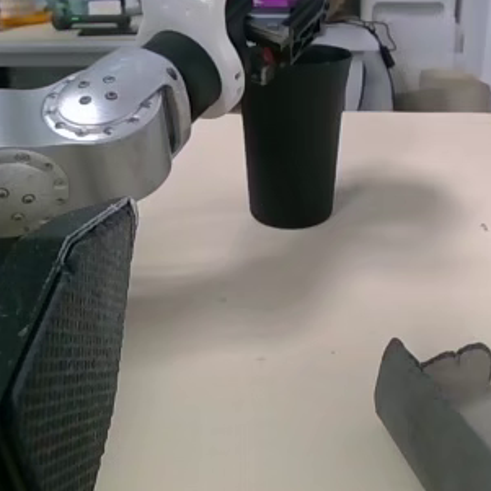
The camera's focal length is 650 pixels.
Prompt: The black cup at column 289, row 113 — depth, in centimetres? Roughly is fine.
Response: 40 cm

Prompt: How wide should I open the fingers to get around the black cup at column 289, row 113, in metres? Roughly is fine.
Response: 0.06 m

